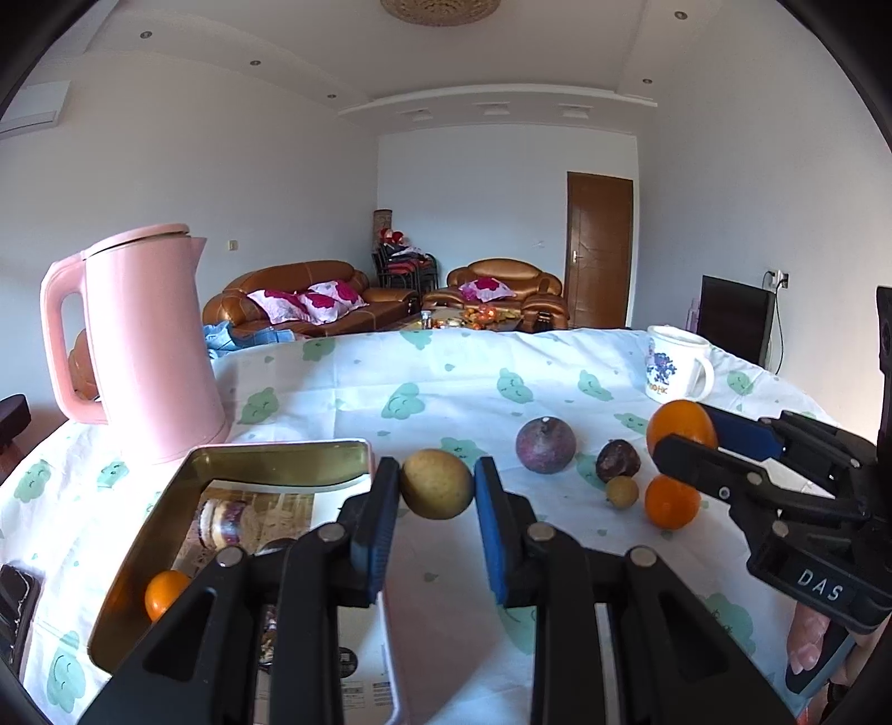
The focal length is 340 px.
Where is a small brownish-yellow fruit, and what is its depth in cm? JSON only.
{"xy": [435, 482], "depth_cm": 11.0}
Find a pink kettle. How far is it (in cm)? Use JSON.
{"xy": [165, 343], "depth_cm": 23.3}
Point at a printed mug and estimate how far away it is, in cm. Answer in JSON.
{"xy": [676, 353], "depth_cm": 37.0}
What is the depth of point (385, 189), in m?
4.264
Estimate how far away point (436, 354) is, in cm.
45.1
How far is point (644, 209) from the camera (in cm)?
320.8
